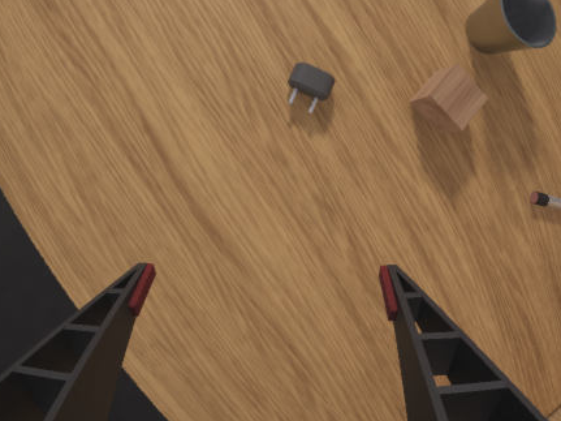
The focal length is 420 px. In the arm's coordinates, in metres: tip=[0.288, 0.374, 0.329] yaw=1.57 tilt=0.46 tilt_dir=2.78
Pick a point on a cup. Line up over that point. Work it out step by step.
Cup: at (519, 13)
Spot straight below the gripper: (241, 206)
Error right in the picture ≈ 0.271 m
Error up in the picture ≈ 0.200 m
Picture right, in the arm's axes = (cos(yaw), sin(yaw)) = (cos(1.57), sin(1.57)) = (0.001, 1.000)
Picture up, in the arm's axes = (-sin(yaw), cos(yaw)) = (-1.000, 0.001)
Move = error right × picture right + error up × picture up = 0.271 × (0.001, 1.000) + 0.200 × (-1.000, 0.001) = (-0.200, 0.271) m
Goal = tip + move = (0.288, 0.374) + (-0.200, 0.271) = (0.088, 0.645) m
Distance to move = √((-0.200)² + 0.271²) = 0.337 m
Already lined up (within 0.02 m)? 0.337 ≥ 0.02, so no
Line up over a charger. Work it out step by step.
Charger: at (310, 84)
Spot straight below the gripper: (241, 206)
Error right in the picture ≈ 0.057 m
Error up in the picture ≈ 0.106 m
Picture right, in the arm's axes = (cos(yaw), sin(yaw)) = (cos(1.57), sin(1.57)) = (0.001, 1.000)
Picture up, in the arm's axes = (-sin(yaw), cos(yaw)) = (-1.000, 0.001)
Move = error right × picture right + error up × picture up = 0.057 × (0.001, 1.000) + 0.106 × (-1.000, 0.001) = (-0.106, 0.057) m
Goal = tip + move = (0.288, 0.374) + (-0.106, 0.057) = (0.182, 0.431) m
Distance to move = √((-0.106)² + 0.057²) = 0.120 m
Already lined up (within 0.02 m)? 0.120 ≥ 0.02, so no
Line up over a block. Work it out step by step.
Block: at (449, 99)
Spot straight below the gripper: (241, 206)
Error right in the picture ≈ 0.178 m
Error up in the picture ≈ 0.098 m
Picture right, in the arm's axes = (cos(yaw), sin(yaw)) = (cos(1.57), sin(1.57)) = (0.001, 1.000)
Picture up, in the arm's axes = (-sin(yaw), cos(yaw)) = (-1.000, 0.001)
Move = error right × picture right + error up × picture up = 0.178 × (0.001, 1.000) + 0.098 × (-1.000, 0.001) = (-0.098, 0.178) m
Goal = tip + move = (0.288, 0.374) + (-0.098, 0.178) = (0.190, 0.552) m
Distance to move = √((-0.098)² + 0.178²) = 0.203 m
Already lined up (within 0.02 m)? 0.203 ≥ 0.02, so no
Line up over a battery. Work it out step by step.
Battery: at (548, 201)
Spot straight below the gripper: (241, 206)
Error right in the picture ≈ 0.329 m
Error up in the picture ≈ 0.007 m
Picture right, in the arm's axes = (cos(yaw), sin(yaw)) = (cos(1.57), sin(1.57)) = (0.001, 1.000)
Picture up, in the arm's axes = (-sin(yaw), cos(yaw)) = (-1.000, 0.001)
Move = error right × picture right + error up × picture up = 0.329 × (0.001, 1.000) + 0.007 × (-1.000, 0.001) = (-0.007, 0.329) m
Goal = tip + move = (0.288, 0.374) + (-0.007, 0.329) = (0.281, 0.703) m
Distance to move = √((-0.007)² + 0.329²) = 0.329 m
Already lined up (within 0.02 m)? 0.329 ≥ 0.02, so no
